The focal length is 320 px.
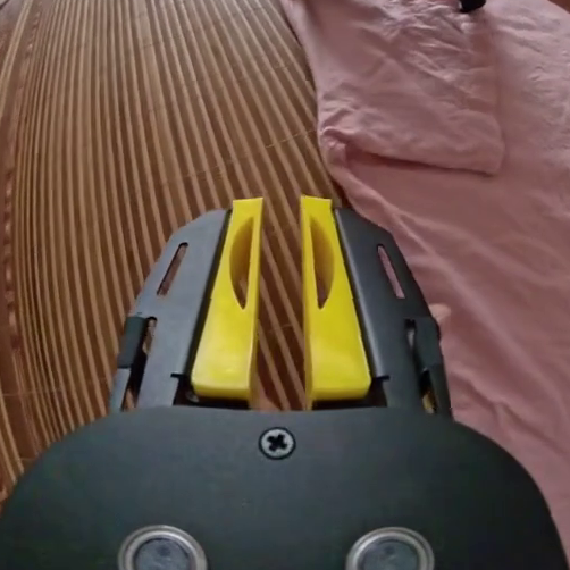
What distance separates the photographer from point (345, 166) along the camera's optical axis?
0.746 feet

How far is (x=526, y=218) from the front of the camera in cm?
21.2

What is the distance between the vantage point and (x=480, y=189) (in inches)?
8.52

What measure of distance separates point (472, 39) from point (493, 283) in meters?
0.247

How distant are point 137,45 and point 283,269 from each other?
1.026 feet

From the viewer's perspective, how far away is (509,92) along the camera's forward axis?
0.220 metres

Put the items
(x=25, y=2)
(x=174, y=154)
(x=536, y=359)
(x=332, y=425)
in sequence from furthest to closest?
1. (x=25, y=2)
2. (x=174, y=154)
3. (x=536, y=359)
4. (x=332, y=425)

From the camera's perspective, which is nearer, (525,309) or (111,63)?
(525,309)

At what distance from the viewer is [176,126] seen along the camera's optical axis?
256 millimetres

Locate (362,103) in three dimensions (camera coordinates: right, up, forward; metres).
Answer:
(0.065, 0.143, 0.225)

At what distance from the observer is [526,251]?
21.1 centimetres

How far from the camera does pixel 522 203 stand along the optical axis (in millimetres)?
213

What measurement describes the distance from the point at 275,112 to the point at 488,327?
0.244m

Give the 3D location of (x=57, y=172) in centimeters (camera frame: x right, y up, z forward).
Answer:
(-23.7, 10.4, 26.5)

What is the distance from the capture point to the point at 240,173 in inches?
9.64

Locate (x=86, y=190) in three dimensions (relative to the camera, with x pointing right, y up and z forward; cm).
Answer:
(-19.0, 8.1, 26.0)

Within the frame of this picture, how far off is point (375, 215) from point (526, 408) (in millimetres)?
193

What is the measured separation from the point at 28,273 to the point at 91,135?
155 millimetres

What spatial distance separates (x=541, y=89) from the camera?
0.708 ft

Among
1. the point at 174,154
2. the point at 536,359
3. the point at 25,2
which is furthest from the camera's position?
the point at 25,2

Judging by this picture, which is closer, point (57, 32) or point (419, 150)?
point (419, 150)

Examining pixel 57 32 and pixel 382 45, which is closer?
pixel 382 45

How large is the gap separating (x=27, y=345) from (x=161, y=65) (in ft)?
1.044
